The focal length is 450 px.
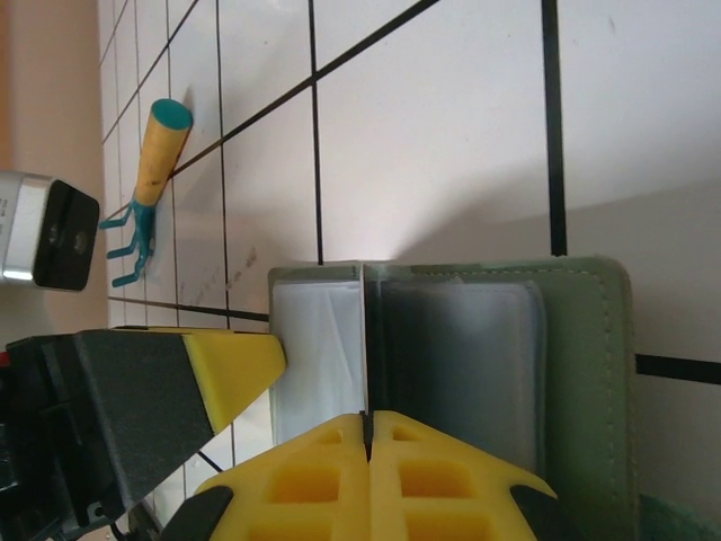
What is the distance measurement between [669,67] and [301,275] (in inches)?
4.93

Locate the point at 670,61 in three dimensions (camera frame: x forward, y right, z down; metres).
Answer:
(0.083, 0.059, -0.040)

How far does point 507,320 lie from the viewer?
0.097 meters

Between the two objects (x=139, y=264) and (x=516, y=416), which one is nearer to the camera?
(x=516, y=416)

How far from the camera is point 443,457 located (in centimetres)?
7.1

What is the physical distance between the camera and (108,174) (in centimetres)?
54.8

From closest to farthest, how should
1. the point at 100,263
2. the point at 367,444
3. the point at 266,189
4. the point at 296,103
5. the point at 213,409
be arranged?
the point at 367,444 → the point at 213,409 → the point at 296,103 → the point at 266,189 → the point at 100,263

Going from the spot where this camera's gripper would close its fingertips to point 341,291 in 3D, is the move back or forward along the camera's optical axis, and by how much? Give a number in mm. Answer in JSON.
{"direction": "forward", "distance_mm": 52}

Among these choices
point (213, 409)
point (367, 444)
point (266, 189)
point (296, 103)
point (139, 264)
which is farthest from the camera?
point (139, 264)

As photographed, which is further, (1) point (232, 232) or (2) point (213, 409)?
(1) point (232, 232)

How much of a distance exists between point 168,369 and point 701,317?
0.475 ft

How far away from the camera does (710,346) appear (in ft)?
0.259

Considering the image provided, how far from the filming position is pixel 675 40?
0.271 ft

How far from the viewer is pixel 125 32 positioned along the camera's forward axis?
452mm

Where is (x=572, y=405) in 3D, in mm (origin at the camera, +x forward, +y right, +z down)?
(90, 43, 26)

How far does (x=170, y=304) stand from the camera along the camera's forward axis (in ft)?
1.157

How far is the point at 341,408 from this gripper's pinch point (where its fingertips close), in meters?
0.055

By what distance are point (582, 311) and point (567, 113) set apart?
0.148ft

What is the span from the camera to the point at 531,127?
10.6cm

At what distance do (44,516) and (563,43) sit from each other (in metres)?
0.200

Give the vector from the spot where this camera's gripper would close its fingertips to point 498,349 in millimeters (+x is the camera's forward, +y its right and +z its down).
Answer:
(5, 29, -18)

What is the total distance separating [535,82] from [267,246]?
0.145m

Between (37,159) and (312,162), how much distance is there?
0.588 metres

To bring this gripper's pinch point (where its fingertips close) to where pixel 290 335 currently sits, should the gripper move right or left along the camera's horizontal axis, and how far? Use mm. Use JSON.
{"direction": "left", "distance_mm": 29}

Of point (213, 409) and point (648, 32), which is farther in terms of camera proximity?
point (213, 409)

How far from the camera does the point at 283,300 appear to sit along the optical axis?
17.7 centimetres

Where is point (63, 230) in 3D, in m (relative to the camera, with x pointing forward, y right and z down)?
(0.177, -0.119, -0.018)
